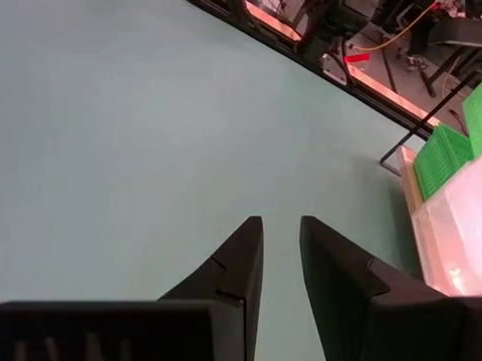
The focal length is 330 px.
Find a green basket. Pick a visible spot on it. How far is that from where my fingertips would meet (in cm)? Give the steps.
Where the fingertips would meet: pixel (290, 235), depth ~ 10.9 cm
Green basket: pixel (444, 155), depth ~ 39.4 cm
Ahead = object depth - fingertip depth = 39.4 - 10.9 = 28.5 cm
Right of the fingertips ~ 21.4 cm
Down from the fingertips ~ -4.7 cm
Total distance = sqrt(ahead**2 + right**2 + down**2) = sqrt(28.5**2 + 21.4**2 + (-4.7)**2) = 35.9 cm
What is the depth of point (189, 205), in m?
0.29
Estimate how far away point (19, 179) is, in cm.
23.4
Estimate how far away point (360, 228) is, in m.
0.39
